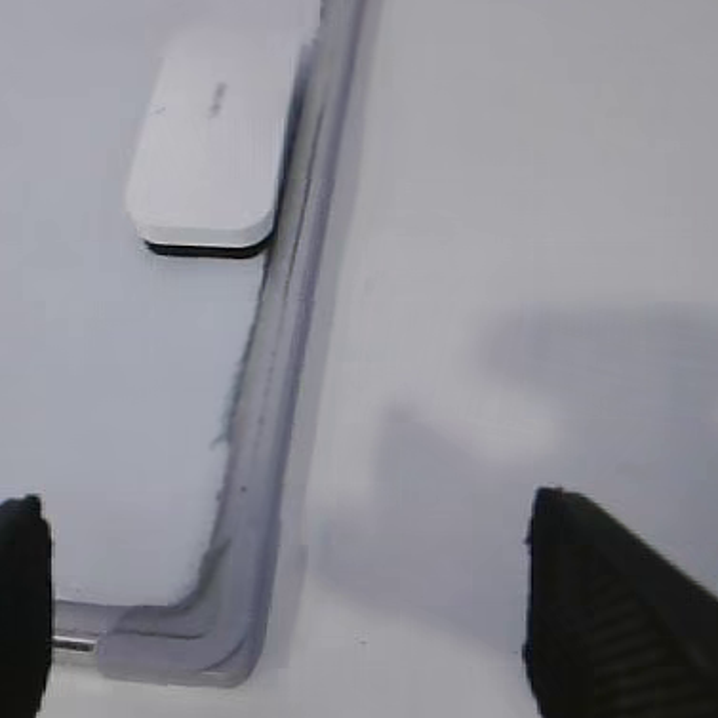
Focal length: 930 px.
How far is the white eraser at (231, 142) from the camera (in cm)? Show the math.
Physical span ≈ 6.5 cm
Edges: (141, 129), (282, 150)
Apparent span = √((282 − 141)² + (150 − 129)²) = 143 px
Depth = focal length × physical span ÷ apparent span = 930 × 6.5 ÷ 143 = 42.3 cm
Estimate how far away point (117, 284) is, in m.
0.398
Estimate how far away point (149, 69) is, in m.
0.481
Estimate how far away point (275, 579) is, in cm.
33.0
